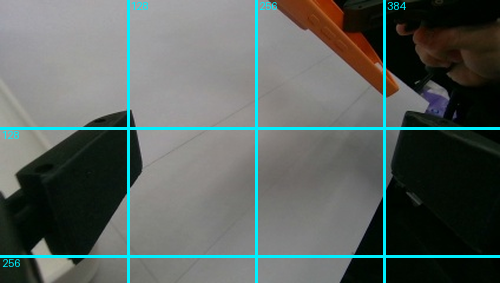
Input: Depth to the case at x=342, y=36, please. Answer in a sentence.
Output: The photo places the case at x=342, y=36 at a depth of 14.9cm.
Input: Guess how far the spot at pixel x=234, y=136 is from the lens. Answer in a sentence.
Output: From the viewpoint of this photo, the spot at pixel x=234, y=136 is 29.2cm away.
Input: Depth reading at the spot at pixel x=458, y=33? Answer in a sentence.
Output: The camera sees the spot at pixel x=458, y=33 at a depth of 20.9cm.
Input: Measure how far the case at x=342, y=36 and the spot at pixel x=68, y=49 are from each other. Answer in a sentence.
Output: From the case at x=342, y=36 to the spot at pixel x=68, y=49 it is 27.9cm.
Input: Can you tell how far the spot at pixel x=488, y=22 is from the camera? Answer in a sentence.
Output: The spot at pixel x=488, y=22 appears at a camera distance of 20.4cm.
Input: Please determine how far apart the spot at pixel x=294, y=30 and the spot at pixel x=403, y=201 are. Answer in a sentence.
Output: Between the spot at pixel x=294, y=30 and the spot at pixel x=403, y=201, the distance is 34.3cm.
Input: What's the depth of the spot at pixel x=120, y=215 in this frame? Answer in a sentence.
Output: The distance between the camera and the spot at pixel x=120, y=215 comes out to 20.4cm.
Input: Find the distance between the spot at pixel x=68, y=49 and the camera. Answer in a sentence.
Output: The camera sees the spot at pixel x=68, y=49 at a depth of 27.1cm.
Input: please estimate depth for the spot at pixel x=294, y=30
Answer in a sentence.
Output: In camera coordinates, the spot at pixel x=294, y=30 has a depth of 47.9cm.
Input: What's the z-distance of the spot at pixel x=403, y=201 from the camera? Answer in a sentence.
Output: The photo places the spot at pixel x=403, y=201 at a depth of 35.4cm.
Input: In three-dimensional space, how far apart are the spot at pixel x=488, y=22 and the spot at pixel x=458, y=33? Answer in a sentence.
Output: The spot at pixel x=488, y=22 and the spot at pixel x=458, y=33 sit about 2.1cm from each other.
